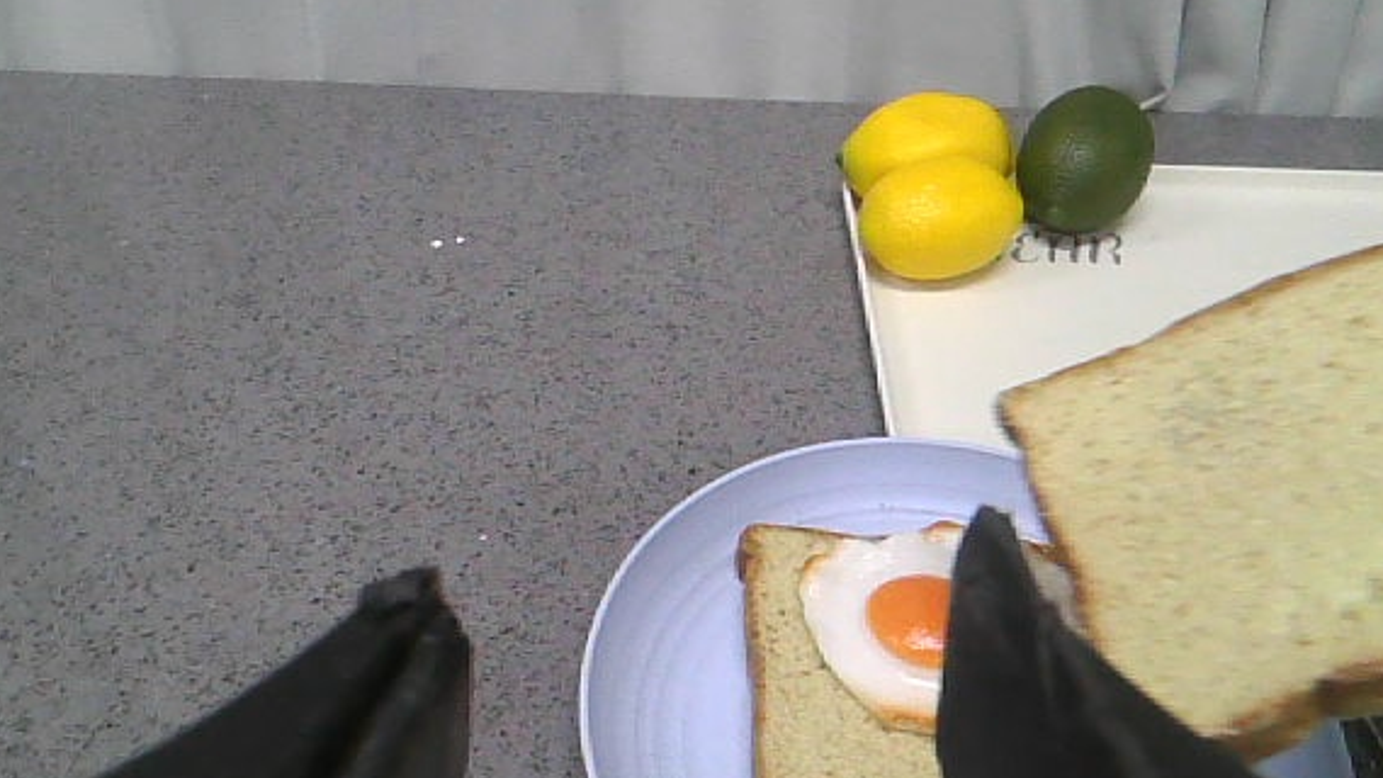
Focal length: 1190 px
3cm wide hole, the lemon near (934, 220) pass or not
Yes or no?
No.
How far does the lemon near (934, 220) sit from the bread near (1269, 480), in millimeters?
Estimated: 305mm.
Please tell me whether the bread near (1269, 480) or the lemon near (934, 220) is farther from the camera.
The lemon is farther.
